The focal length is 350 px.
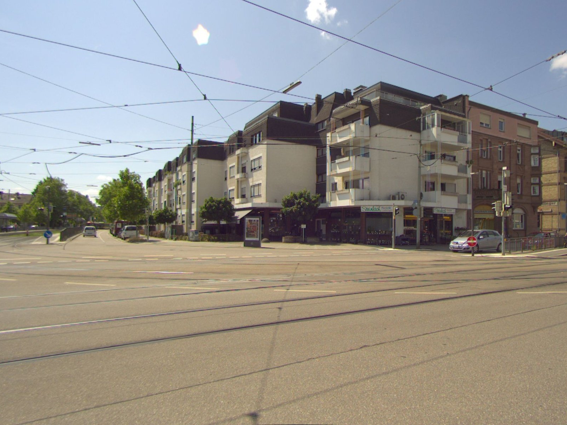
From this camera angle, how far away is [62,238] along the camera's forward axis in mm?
31901

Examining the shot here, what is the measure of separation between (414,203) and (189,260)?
2110cm

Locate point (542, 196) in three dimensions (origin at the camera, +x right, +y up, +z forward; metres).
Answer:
(35.57, 2.09, 46.22)

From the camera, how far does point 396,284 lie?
354 inches

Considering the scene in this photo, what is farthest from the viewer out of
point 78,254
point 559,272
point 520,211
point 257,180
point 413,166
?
point 520,211

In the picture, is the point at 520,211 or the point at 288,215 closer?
the point at 288,215

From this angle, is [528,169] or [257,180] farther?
[528,169]

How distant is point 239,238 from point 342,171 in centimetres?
1145

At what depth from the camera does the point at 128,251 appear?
1905 centimetres

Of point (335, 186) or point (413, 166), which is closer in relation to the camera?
point (413, 166)

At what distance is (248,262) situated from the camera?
47.1 ft

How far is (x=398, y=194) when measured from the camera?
30119 mm

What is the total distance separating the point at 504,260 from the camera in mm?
15538

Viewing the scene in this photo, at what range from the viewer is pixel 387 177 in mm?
30262

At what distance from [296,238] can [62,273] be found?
2266cm

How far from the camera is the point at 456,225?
112 feet

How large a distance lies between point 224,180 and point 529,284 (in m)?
40.9

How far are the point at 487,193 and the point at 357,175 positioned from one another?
1496 cm

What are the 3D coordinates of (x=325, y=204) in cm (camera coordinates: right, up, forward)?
(424, 76, 3455)

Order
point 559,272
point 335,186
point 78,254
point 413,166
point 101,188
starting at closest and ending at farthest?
point 559,272 → point 78,254 → point 413,166 → point 335,186 → point 101,188

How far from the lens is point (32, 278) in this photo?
9753 mm

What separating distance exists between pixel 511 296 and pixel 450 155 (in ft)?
102

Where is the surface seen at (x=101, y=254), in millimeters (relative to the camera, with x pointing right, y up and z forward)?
(-8811, -1952, 17406)
